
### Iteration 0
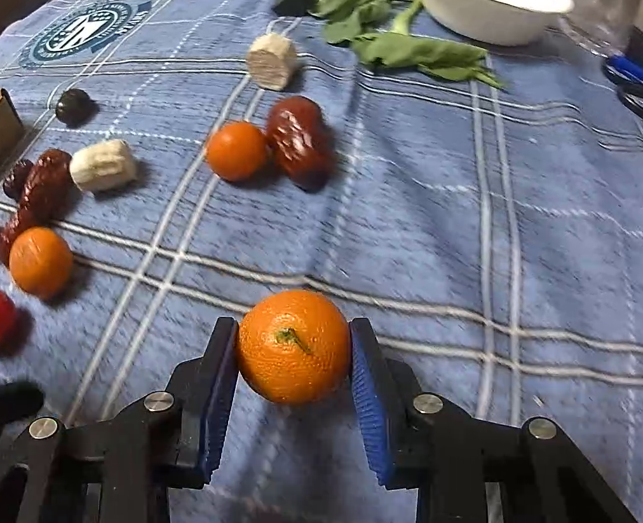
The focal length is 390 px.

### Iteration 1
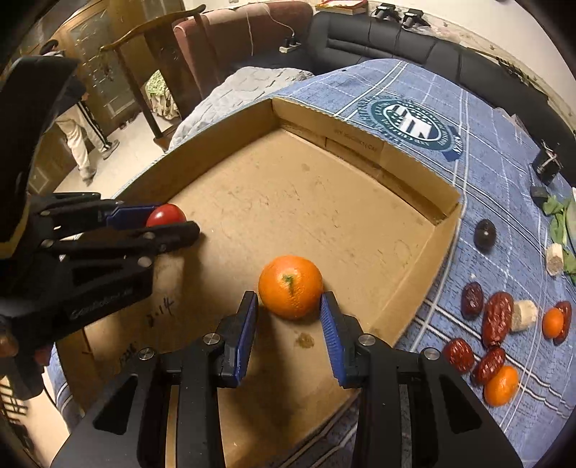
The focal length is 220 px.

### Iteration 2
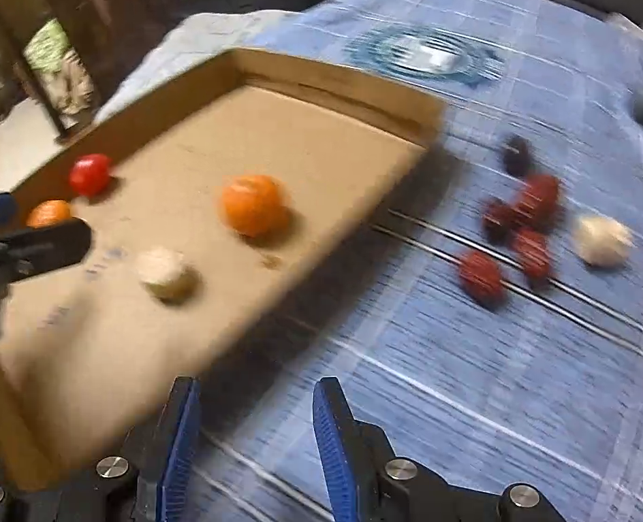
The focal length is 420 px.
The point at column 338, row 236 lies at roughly 18.3 cm from the camera.
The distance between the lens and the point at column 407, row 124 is 26.6 cm.
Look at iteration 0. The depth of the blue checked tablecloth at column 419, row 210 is 17.3 cm.
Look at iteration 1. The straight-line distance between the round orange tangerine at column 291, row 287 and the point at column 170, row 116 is 212.0 cm.
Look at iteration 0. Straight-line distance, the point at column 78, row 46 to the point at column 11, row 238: 24.2 cm.
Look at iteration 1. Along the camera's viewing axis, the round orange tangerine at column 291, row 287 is 10.7 cm out.
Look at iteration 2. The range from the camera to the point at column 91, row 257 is 22.6 cm.
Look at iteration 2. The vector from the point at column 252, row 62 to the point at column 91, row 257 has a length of 20.8 cm.
